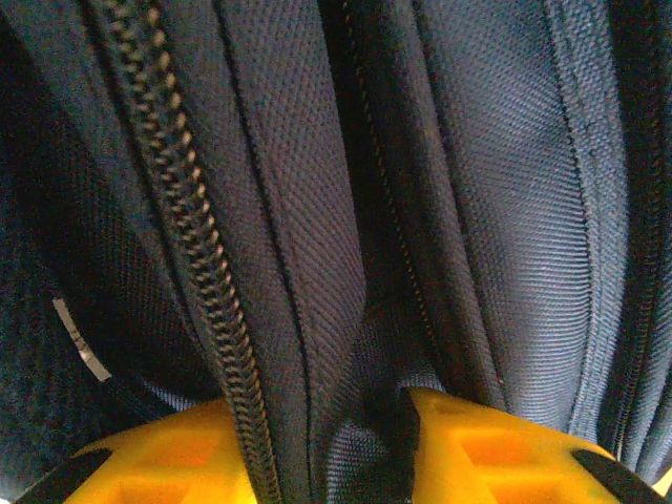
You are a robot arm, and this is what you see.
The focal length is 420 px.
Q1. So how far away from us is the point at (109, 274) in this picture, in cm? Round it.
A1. approx. 8 centimetres

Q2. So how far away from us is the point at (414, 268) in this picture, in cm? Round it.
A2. approx. 8 centimetres

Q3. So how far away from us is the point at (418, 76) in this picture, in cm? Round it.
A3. approx. 6 centimetres

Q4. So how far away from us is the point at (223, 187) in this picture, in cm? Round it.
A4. approx. 6 centimetres

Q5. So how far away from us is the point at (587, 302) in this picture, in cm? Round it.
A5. approx. 10 centimetres

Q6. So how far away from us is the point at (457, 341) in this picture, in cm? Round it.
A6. approx. 9 centimetres

